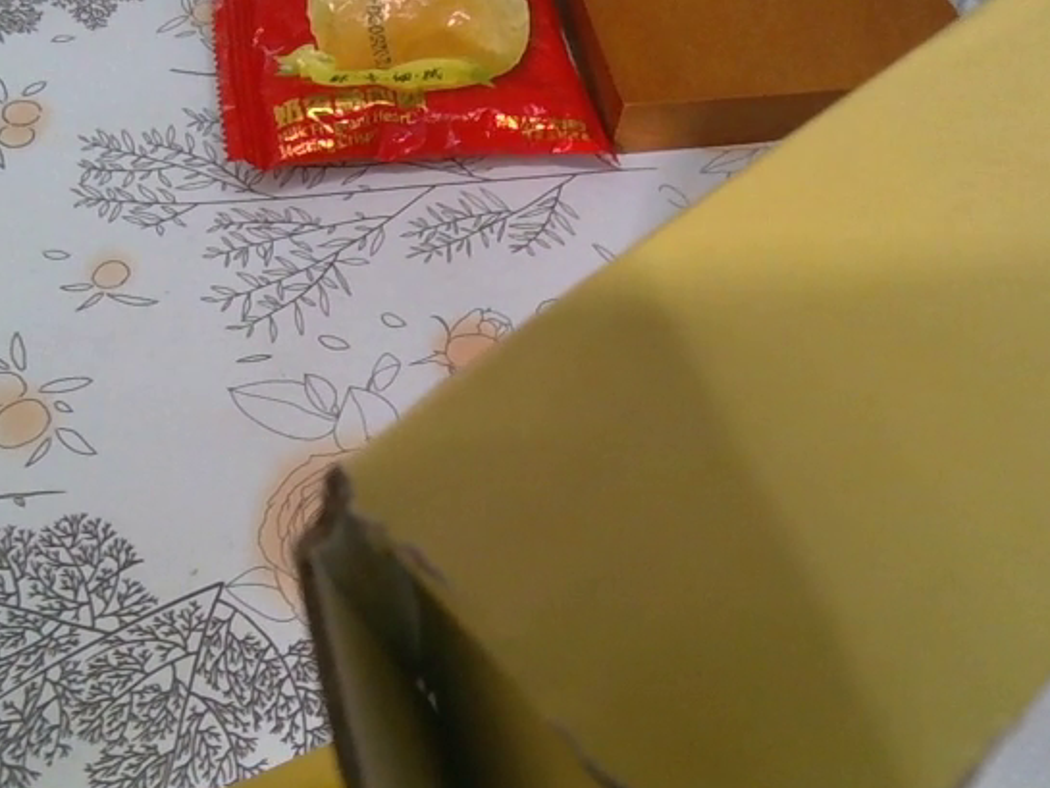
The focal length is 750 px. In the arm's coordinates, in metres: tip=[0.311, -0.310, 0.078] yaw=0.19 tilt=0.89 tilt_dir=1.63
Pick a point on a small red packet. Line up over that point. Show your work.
Small red packet: at (332, 78)
Going straight down, the gripper lands at: (462, 755)
Error right in the picture ≈ -0.036 m
Error up in the picture ≈ 0.166 m
Picture right, in the arm's axes = (cos(yaw), sin(yaw)) = (cos(0.19), sin(0.19)) = (0.982, 0.189)
Picture up, in the arm's axes = (-sin(yaw), cos(yaw)) = (-0.189, 0.982)
Move = error right * picture right + error up * picture up = -0.036 * (0.982, 0.189) + 0.166 * (-0.189, 0.982) = (-0.067, 0.156) m
New position = tip + move = (0.311, -0.310) + (-0.067, 0.156) = (0.244, -0.154) m
Distance to move = sqrt((-0.067)^2 + 0.156^2) = 0.170 m
Lined up before moving (within 0.02 m)? 0.170 >= 0.02, so no
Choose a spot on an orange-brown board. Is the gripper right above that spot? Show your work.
Orange-brown board: at (684, 68)
Going straight down, the gripper lands at: (462, 755)
Error right in the picture ≈ 0.059 m
Error up in the picture ≈ 0.176 m
Picture right, in the arm's axes = (cos(yaw), sin(yaw)) = (cos(0.19), sin(0.19)) = (0.982, 0.189)
Picture up, in the arm's axes = (-sin(yaw), cos(yaw)) = (-0.189, 0.982)
Move = error right * picture right + error up * picture up = 0.059 * (0.982, 0.189) + 0.176 * (-0.189, 0.982) = (0.025, 0.184) m
New position = tip + move = (0.311, -0.310) + (0.025, 0.184) = (0.336, -0.126) m
Distance to move = sqrt(0.025^2 + 0.184^2) = 0.186 m
Lined up (within 0.02 m)? 0.186 >= 0.02, so no
